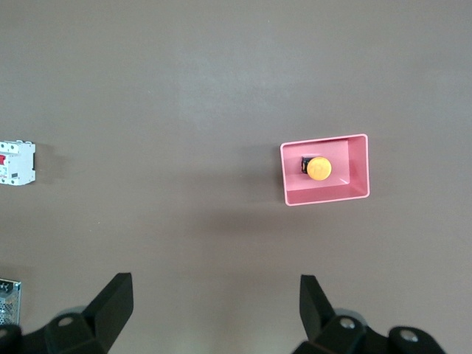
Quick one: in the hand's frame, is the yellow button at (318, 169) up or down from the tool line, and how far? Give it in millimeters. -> Move 39 millimeters up.
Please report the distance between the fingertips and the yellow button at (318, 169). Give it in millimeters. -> Something like 341 millimeters.
